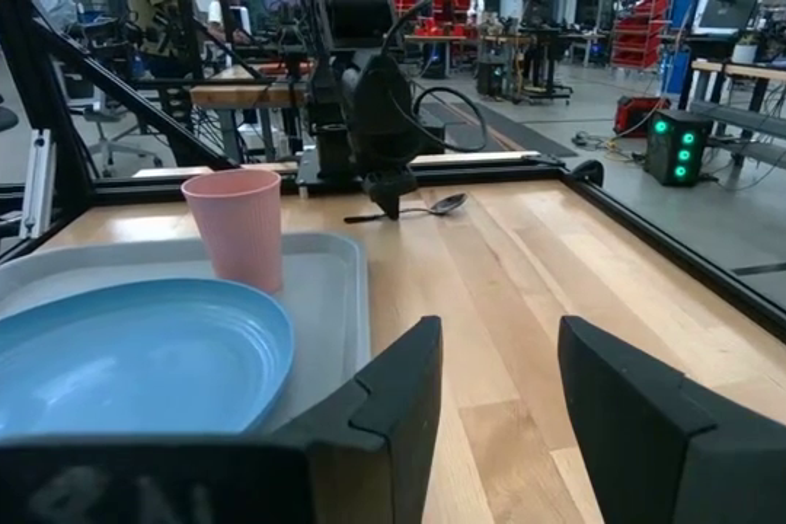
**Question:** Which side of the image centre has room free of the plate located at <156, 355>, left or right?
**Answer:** right

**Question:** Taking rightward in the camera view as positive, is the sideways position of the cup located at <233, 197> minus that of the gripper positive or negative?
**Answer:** negative

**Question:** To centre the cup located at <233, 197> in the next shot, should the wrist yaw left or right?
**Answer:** left

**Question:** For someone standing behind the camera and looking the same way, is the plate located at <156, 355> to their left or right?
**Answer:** left

